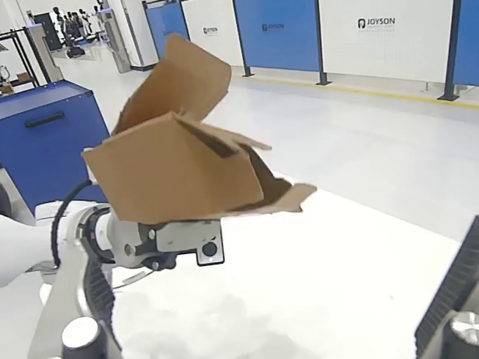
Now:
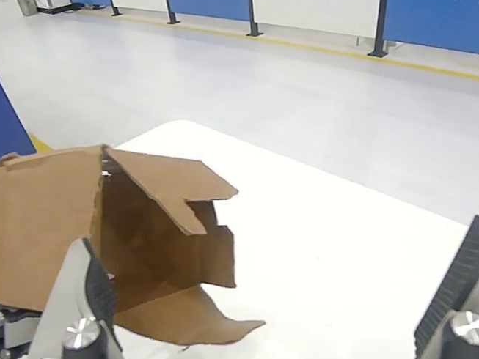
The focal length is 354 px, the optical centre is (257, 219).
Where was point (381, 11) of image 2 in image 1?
[451, 56]
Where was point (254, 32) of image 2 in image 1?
[323, 81]
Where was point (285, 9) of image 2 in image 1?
[354, 60]
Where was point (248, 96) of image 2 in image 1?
[317, 141]
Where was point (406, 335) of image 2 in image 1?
out of view
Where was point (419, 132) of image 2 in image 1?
out of view
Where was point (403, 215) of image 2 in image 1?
hidden
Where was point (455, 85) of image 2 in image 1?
out of view
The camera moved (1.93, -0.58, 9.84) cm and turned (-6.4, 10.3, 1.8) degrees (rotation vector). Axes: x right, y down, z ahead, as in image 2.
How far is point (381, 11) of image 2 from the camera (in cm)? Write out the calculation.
Same point in image 1: (451, 56)
Lens distortion: too large to triangulate
Estimated depth: about 298.7 cm
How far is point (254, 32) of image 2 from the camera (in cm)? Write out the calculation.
Same point in image 1: (323, 81)
Lens distortion: small
Without the rotation = (323, 81) rotated by (6.4, -10.3, -1.8) degrees = (255, 35)
Shift in y = 35 - 32 = 3 px, too small to triangulate
Estimated depth: about 401.9 cm
